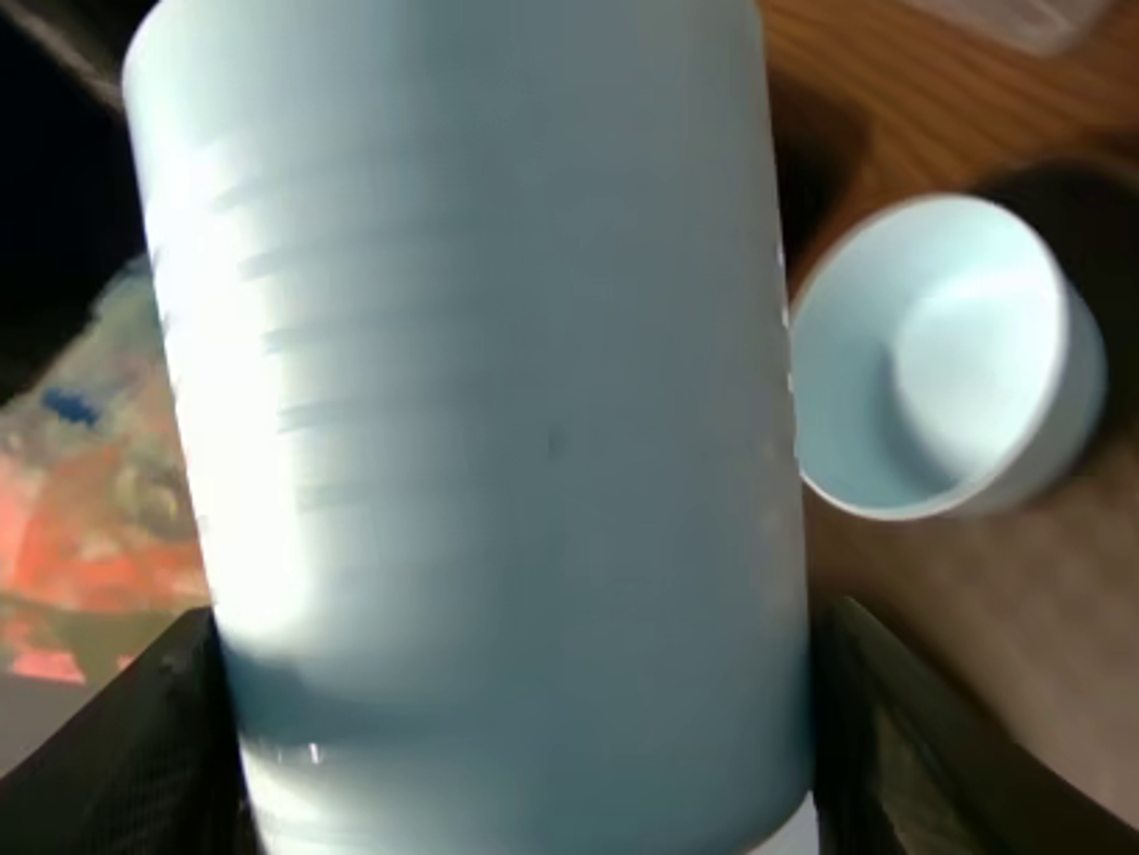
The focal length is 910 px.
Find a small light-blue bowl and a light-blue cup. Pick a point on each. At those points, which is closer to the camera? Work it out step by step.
Small light-blue bowl: pixel (948, 352), depth ≈ 35.7 cm
Light-blue cup: pixel (446, 87), depth ≈ 7.2 cm
Compare the depths: 7.2 < 35.7
Closer: light-blue cup
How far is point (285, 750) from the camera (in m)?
0.079
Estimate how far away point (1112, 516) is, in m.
0.287
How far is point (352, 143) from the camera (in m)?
0.073
